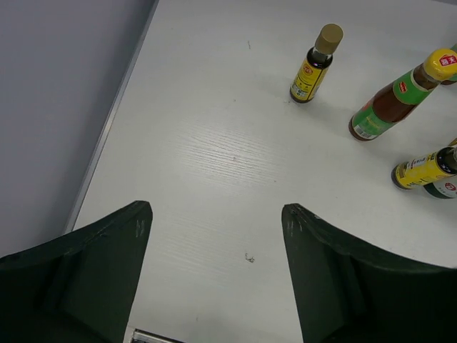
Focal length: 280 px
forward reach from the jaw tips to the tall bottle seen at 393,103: 219 mm
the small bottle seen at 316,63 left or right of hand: Right
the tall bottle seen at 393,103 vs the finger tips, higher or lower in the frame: Higher
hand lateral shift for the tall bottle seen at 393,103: Right: 221 mm
